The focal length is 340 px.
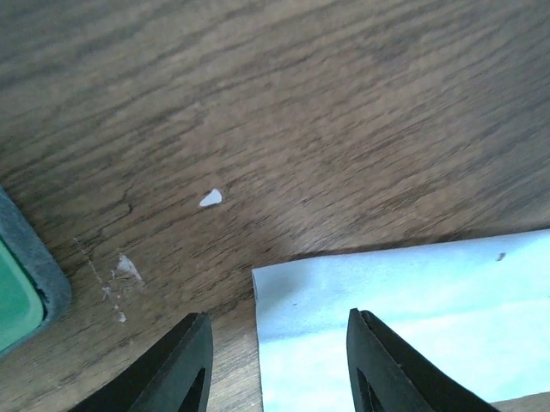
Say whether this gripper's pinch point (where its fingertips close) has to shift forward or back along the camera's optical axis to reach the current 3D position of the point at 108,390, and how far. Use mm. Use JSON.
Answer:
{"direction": "back", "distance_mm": 40}

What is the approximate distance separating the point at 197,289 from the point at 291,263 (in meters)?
0.035

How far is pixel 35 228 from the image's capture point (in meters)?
0.110

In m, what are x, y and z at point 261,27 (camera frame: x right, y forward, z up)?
(-0.006, 0.120, 0.065)

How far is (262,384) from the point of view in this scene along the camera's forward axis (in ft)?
0.405

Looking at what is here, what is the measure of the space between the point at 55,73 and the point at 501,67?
167mm

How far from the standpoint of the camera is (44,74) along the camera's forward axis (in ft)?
0.358

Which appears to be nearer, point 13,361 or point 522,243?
point 13,361

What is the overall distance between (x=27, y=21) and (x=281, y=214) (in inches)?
4.11

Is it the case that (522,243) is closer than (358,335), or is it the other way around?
(358,335)

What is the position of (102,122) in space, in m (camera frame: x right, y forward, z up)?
(-0.059, 0.112, 0.029)

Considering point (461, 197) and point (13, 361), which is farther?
point (461, 197)

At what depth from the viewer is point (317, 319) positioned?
0.126 metres

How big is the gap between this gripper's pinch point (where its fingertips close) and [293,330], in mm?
31

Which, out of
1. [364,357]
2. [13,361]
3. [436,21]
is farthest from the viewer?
[436,21]

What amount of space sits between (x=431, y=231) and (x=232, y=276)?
0.080 meters

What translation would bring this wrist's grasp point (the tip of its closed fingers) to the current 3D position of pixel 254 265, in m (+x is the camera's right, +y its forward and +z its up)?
(-0.009, 0.028, 0.014)

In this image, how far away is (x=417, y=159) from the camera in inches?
5.17

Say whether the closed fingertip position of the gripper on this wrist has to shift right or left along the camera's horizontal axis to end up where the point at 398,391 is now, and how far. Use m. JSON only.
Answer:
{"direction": "right", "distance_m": 0.021}

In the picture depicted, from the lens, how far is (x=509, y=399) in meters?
0.141

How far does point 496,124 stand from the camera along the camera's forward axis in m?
0.137

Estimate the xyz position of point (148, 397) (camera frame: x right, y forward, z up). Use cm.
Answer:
(-2.1, 5.4, -3.1)

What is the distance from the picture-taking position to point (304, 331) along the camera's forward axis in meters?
0.125

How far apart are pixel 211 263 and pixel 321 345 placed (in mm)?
52

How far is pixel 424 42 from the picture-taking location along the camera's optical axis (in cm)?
13.0

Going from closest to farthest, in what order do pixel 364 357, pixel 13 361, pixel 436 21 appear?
pixel 364 357
pixel 13 361
pixel 436 21
